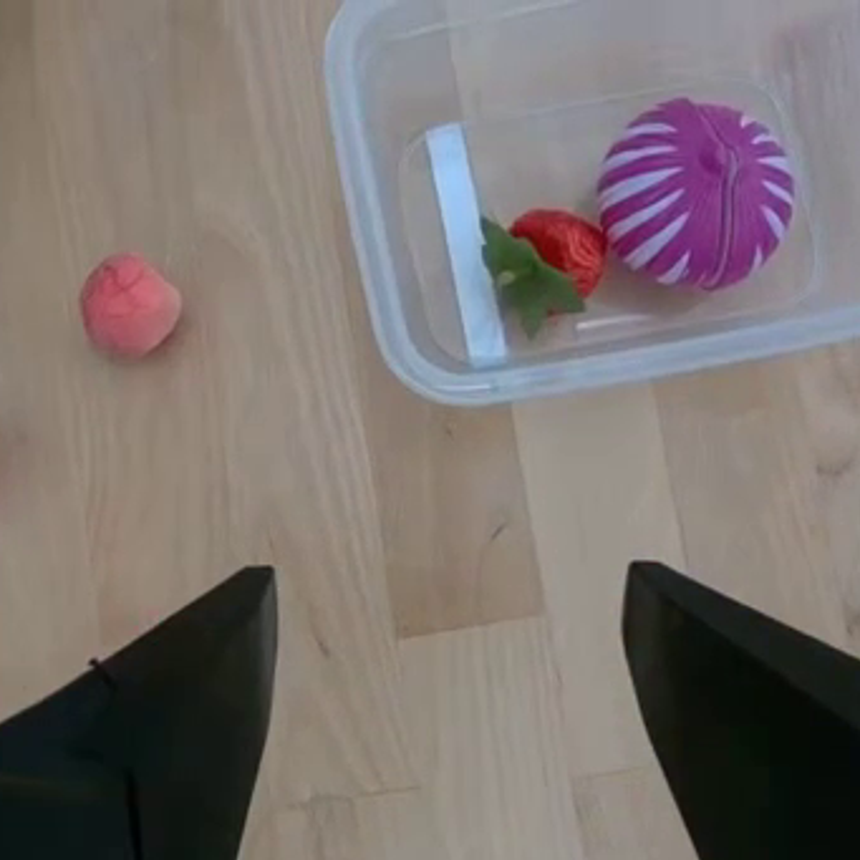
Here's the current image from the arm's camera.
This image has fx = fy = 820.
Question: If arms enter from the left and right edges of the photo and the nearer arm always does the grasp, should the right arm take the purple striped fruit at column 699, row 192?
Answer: yes

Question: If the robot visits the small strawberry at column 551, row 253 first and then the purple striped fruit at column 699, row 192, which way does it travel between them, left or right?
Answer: right

